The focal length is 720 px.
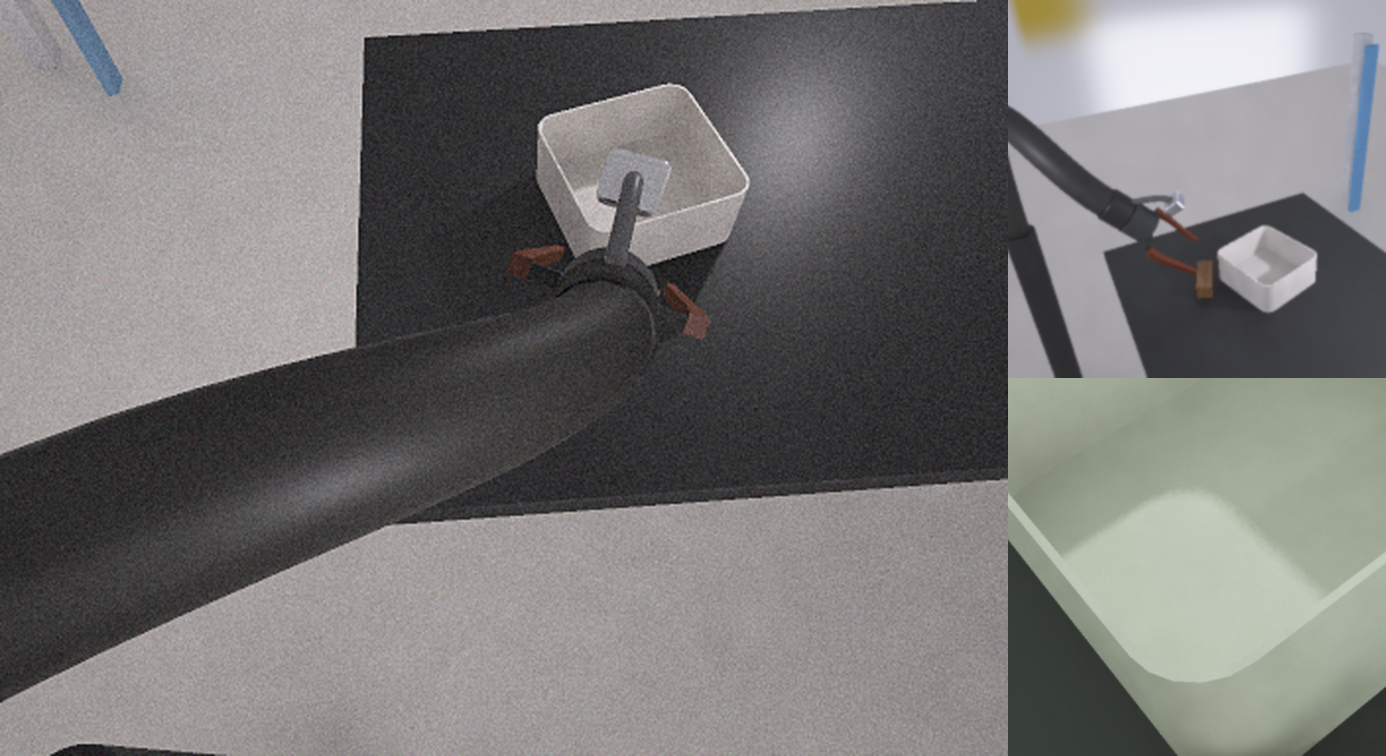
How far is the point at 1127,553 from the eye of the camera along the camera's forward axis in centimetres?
27.9

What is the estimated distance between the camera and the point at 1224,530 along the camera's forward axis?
10.93 inches

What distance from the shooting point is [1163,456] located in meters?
0.307

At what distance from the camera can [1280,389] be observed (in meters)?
0.319

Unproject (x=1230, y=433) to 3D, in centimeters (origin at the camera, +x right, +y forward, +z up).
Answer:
(1.4, 30.8, 5.6)

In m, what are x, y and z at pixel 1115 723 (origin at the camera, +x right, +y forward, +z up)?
(-0.027, 0.241, -0.052)

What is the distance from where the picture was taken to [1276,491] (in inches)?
11.21

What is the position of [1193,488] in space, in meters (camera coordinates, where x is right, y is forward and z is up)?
(-0.001, 0.293, 0.031)

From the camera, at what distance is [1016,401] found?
0.283m

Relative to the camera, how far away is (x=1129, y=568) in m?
0.275

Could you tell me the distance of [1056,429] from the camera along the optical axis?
0.302 m

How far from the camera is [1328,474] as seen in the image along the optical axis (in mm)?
286
